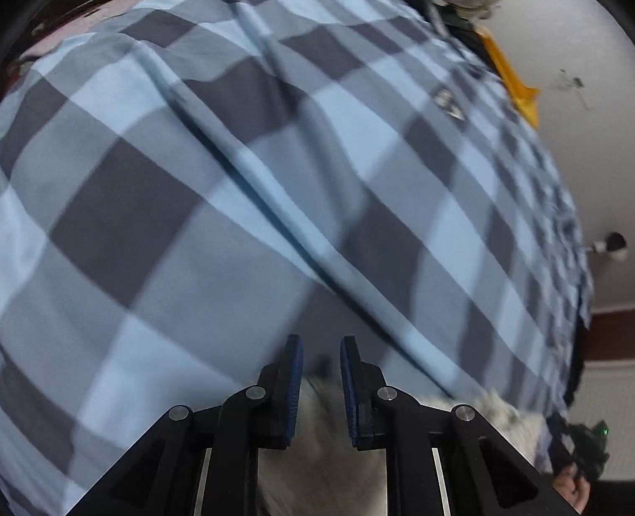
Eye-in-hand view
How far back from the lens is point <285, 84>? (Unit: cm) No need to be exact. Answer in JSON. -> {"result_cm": 18}
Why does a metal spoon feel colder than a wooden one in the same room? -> Metal conducts heat away from your hand faster than wood does.
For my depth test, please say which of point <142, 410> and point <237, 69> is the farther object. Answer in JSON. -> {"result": "point <237, 69>"}
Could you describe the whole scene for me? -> A checked cloth in light blue, grey and dark grey fills most of the view, with a long crease running across it. Two black gripper fingers reach in from the bottom, near some cream-coloured fluffy material. On the right there is a pale wall or ceiling, a yellow item near the top, and a hand holding a dark device in the lower corner.
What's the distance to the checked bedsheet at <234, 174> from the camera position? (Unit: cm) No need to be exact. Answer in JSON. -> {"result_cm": 15}
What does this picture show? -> It shows a black two-fingered gripper over a large checked cloth in a room, seen at a tilted angle.
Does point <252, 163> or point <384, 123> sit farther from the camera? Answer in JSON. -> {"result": "point <384, 123>"}
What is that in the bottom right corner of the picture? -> It's a person's hand holding a dark device with a small green light.
